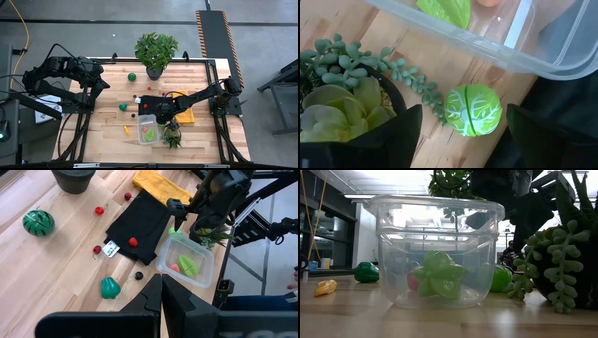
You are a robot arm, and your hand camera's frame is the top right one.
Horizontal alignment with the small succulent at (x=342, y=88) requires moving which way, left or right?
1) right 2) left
2
